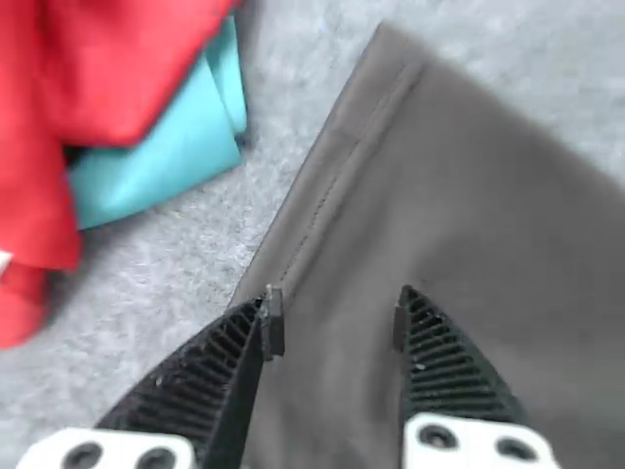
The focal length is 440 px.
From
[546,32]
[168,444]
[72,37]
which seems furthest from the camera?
[546,32]

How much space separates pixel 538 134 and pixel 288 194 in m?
0.090

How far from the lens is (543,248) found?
163mm

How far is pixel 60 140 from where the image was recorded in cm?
11.6

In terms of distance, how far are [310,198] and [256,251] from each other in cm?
2.7

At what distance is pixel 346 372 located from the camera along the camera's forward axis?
0.167 m

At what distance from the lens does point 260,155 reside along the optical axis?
15.1 cm

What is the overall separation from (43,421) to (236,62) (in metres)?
0.145

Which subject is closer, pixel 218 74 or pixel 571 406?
pixel 218 74

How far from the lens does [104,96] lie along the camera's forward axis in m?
0.122

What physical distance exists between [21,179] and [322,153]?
0.290ft

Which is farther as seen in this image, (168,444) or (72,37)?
(72,37)

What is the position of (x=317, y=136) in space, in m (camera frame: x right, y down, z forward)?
(0.005, -0.032, 0.152)

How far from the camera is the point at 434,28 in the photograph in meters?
0.149

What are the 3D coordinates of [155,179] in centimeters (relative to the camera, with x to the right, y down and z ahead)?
(-4.5, -1.6, 13.7)

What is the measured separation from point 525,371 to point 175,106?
0.501 feet

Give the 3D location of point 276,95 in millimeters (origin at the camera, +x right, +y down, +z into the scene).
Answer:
(-8, -45, 149)

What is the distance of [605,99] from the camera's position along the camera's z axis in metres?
0.156

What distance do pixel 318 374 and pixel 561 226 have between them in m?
0.104

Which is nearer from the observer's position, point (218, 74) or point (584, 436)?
point (218, 74)

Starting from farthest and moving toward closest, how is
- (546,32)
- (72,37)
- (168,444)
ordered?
(546,32), (72,37), (168,444)

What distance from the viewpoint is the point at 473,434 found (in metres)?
0.074

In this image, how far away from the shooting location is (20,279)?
129 mm
